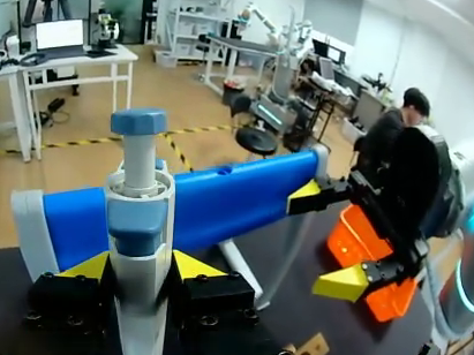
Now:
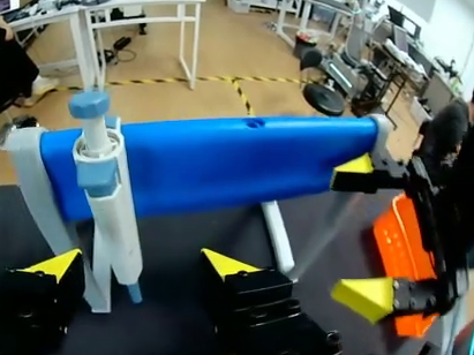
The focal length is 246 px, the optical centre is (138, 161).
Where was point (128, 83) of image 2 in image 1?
[65, 145]
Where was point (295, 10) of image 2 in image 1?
[222, 59]
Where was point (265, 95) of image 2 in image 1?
[199, 145]
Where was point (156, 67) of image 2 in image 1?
[89, 128]
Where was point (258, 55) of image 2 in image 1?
[188, 108]
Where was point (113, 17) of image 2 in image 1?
[49, 78]
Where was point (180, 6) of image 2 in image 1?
[113, 65]
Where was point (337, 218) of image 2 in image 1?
[296, 238]
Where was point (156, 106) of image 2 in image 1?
[93, 167]
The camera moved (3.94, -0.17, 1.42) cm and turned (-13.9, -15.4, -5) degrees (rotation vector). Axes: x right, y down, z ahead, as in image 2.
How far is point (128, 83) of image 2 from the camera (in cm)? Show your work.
In image 1: (65, 145)
Lens distortion: small
Without the rotation = (65, 145) rotated by (13.9, 15.4, 5) degrees = (136, 81)
Parallax in x = 136 - 128 = 8 px, too small to triangulate
Depth ≈ 195.0 cm
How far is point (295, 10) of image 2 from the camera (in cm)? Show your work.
In image 1: (222, 59)
Lens distortion: too large to triangulate
Depth ≈ 314.2 cm
